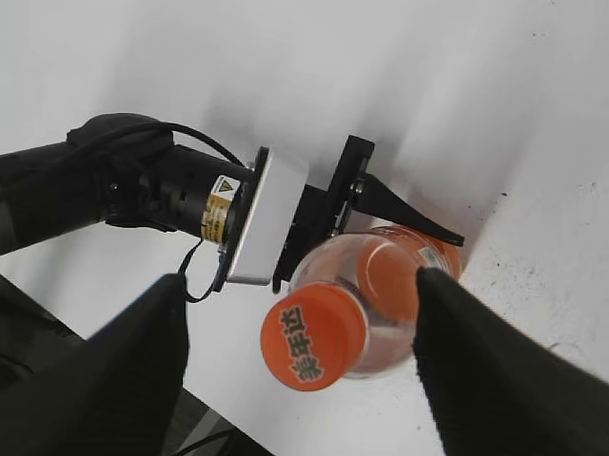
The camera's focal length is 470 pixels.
Please give the horizontal and the vertical move that line up the jaws with the bottle.
right 1.3 cm, then down 1.5 cm
Please give the horizontal and the vertical move that line up the jaws with the orange cap near (314, 330).
right 0.4 cm, then down 1.7 cm
How far is the orange cap near (314, 330) from where the picture was taken?
14.0 cm
